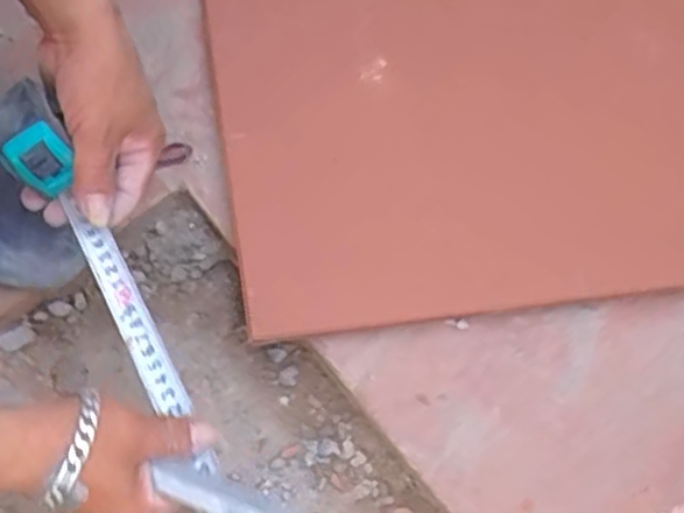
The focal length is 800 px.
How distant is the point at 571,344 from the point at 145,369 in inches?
12.62

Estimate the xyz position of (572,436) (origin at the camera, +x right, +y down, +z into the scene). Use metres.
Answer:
(0.166, 0.131, 0.598)

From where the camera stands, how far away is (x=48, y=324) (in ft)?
1.949

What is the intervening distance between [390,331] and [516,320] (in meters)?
0.096

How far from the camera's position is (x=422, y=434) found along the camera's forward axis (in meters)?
0.581

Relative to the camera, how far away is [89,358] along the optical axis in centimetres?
59.5

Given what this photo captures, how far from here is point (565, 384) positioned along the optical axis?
609 mm

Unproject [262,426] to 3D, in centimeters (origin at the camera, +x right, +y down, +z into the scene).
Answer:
(-6.0, 12.9, 60.1)

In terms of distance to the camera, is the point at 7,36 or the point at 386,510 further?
the point at 7,36

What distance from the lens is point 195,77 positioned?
0.657 m

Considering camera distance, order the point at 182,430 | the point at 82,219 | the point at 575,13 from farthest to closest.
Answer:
1. the point at 575,13
2. the point at 82,219
3. the point at 182,430

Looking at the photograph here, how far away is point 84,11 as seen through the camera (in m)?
0.479

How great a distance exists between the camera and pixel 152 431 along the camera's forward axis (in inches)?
16.91

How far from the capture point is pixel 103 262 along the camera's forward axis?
1.645ft

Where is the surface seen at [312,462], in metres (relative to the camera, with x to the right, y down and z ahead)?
(-0.022, 0.152, 0.587)

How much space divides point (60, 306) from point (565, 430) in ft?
1.277

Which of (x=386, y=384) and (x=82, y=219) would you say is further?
(x=386, y=384)

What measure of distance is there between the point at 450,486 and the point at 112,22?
1.263 feet

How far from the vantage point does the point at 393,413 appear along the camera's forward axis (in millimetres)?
582

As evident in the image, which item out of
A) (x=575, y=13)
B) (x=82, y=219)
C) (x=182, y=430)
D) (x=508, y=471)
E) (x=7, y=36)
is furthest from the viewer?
(x=575, y=13)

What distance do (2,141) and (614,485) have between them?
1.568ft

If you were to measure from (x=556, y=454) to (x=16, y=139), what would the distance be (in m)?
0.429

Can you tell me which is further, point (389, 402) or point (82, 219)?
point (389, 402)
